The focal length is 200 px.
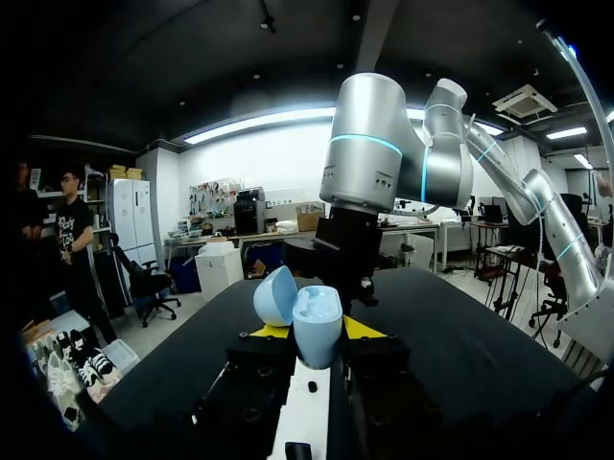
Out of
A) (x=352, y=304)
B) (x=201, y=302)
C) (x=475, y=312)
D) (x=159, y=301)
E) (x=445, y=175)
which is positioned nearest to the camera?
(x=445, y=175)

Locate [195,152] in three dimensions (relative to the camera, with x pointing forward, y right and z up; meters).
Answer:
(3.094, -2.433, 1.716)

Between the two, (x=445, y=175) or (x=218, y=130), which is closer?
(x=445, y=175)

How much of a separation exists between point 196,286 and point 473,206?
14.338 feet

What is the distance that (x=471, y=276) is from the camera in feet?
7.399

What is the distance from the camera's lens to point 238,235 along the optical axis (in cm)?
270.6

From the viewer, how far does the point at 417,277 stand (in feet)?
1.883

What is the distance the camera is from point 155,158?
2457mm

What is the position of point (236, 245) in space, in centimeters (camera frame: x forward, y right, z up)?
(270.1, -119.8, -6.3)

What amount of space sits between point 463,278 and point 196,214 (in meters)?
4.478

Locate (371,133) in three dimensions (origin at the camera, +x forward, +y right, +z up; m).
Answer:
(0.199, 0.057, 0.121)

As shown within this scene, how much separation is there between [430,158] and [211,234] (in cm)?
353.9

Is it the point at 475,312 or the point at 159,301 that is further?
the point at 159,301

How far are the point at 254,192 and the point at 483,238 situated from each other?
3759 mm

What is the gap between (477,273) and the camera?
2.152 meters

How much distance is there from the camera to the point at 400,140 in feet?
0.690

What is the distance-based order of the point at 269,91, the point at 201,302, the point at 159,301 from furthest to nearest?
the point at 269,91 → the point at 201,302 → the point at 159,301

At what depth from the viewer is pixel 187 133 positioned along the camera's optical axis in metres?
2.563

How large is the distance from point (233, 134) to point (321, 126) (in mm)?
1582

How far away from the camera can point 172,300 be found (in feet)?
6.511

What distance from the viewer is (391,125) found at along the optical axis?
0.200 m

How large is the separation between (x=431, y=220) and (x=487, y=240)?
4.967 ft

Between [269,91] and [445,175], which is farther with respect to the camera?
[269,91]
